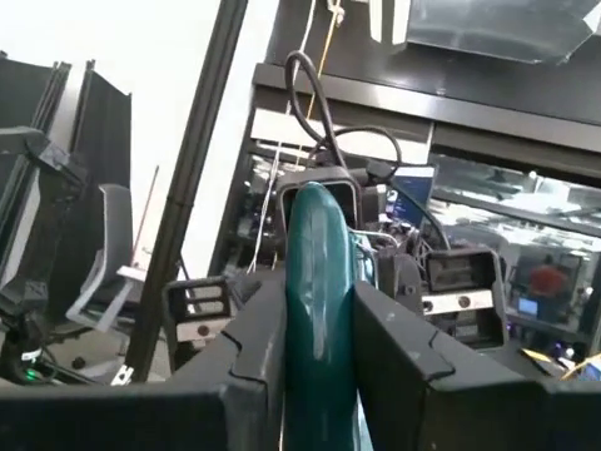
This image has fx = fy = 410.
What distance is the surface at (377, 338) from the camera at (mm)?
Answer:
79 millimetres
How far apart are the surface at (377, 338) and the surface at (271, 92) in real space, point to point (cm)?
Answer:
395.6 centimetres
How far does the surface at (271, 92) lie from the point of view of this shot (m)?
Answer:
3.812 metres
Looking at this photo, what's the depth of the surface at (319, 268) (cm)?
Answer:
9.7 centimetres
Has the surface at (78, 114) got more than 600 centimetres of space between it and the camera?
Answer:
no
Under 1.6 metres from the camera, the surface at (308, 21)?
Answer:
no
